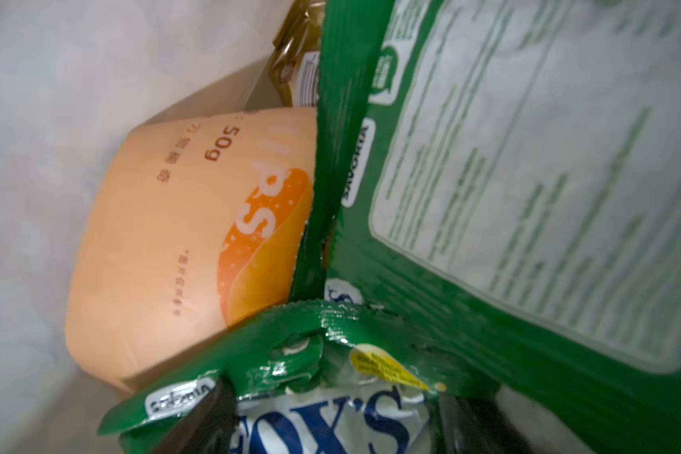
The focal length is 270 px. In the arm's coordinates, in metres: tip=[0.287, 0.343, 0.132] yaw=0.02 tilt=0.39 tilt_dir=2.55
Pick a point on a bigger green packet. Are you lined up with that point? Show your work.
Bigger green packet: pixel (517, 188)
Going straight down, the gripper lands at: (336, 393)
Offset right in the image: about 0.041 m
Offset up in the image: about 0.068 m
Image right, in the arm's axes = (cos(yaw), sin(yaw)) = (cos(0.02), sin(0.02)) = (1.000, 0.020)
Image up, in the arm's axes = (-sin(yaw), cos(yaw)) = (-0.020, 1.000)
Move = offset right * image right + offset up * image up = 0.041 * (1.000, 0.020) + 0.068 * (-0.020, 1.000) = (0.040, 0.069) m
Goal = tip + move = (0.287, 0.343) + (0.040, 0.069) = (0.327, 0.412) m
Length of the move = sqrt(0.040^2 + 0.069^2) = 0.080 m
Lined up (within 0.02 m)? 0.080 >= 0.02, so no
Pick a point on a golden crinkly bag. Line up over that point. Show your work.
Golden crinkly bag: pixel (295, 41)
Going straight down, the gripper lands at: (336, 393)
Offset right in the image: about -0.037 m
Offset up in the image: about 0.124 m
Image right, in the arm's axes = (cos(yaw), sin(yaw)) = (cos(0.02), sin(0.02)) = (1.000, 0.020)
Image up, in the arm's axes = (-sin(yaw), cos(yaw)) = (-0.020, 1.000)
Move = offset right * image right + offset up * image up = -0.037 * (1.000, 0.020) + 0.124 * (-0.020, 1.000) = (-0.039, 0.123) m
Goal = tip + move = (0.287, 0.343) + (-0.039, 0.123) = (0.248, 0.466) m
Length of the move = sqrt((-0.039)^2 + 0.123^2) = 0.129 m
Lined up to begin with (within 0.02 m)? 0.129 >= 0.02, so no
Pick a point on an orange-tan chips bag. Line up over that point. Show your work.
Orange-tan chips bag: pixel (171, 250)
Going straight down, the gripper lands at: (336, 393)
Offset right in the image: about -0.049 m
Offset up in the image: about 0.049 m
Image right, in the arm's axes = (cos(yaw), sin(yaw)) = (cos(0.02), sin(0.02)) = (1.000, 0.020)
Image up, in the arm's axes = (-sin(yaw), cos(yaw)) = (-0.020, 1.000)
Move = offset right * image right + offset up * image up = -0.049 * (1.000, 0.020) + 0.049 * (-0.020, 1.000) = (-0.050, 0.048) m
Goal = tip + move = (0.287, 0.343) + (-0.050, 0.048) = (0.237, 0.391) m
Length of the move = sqrt((-0.050)^2 + 0.048^2) = 0.069 m
Lined up to begin with (within 0.02 m)? 0.069 >= 0.02, so no
